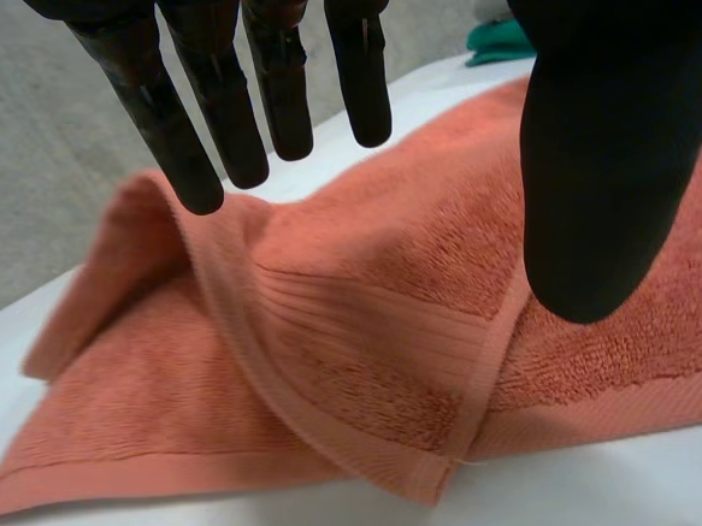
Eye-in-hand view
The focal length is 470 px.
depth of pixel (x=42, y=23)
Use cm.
The camera is 55.8 centimetres from pixel (x=42, y=23).
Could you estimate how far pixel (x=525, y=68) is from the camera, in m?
0.549 metres or so.
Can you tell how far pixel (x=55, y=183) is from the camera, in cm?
About 58.7 centimetres from the camera.
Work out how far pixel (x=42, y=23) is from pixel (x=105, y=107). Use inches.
They're about 4.2 inches apart.
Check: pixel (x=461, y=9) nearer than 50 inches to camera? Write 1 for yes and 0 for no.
1
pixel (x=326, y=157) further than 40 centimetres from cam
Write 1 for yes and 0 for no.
1
